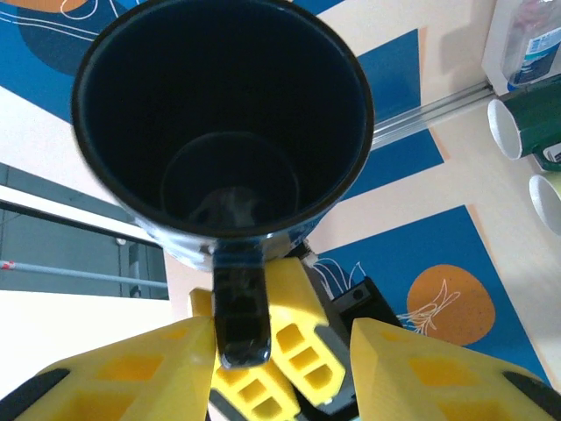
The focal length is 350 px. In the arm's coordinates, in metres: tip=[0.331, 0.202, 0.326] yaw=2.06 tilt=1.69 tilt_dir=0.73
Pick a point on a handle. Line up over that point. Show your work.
Handle: at (241, 319)
Spot straight below the gripper: (283, 333)
Error right in the picture ≈ -0.006 m
Error up in the picture ≈ -0.003 m
Picture right, in the arm's axes = (cos(yaw), sin(yaw)) = (cos(2.06), sin(2.06)) = (-0.470, 0.883)
Picture up, in the arm's axes = (-sin(yaw), cos(yaw)) = (-0.883, -0.470)
Move = error right · picture right + error up · picture up = -0.006 · (-0.470, 0.883) + (-0.003) · (-0.883, -0.470) = (0.005, -0.004) m
Target = tip + move = (0.331, 0.202) + (0.005, -0.004) = (0.336, 0.198) m
Distance to move = √(0.005² + (-0.004)²) = 0.006 m
Lined up to begin with (within 0.02 m)? 0.006 < 0.02, so yes
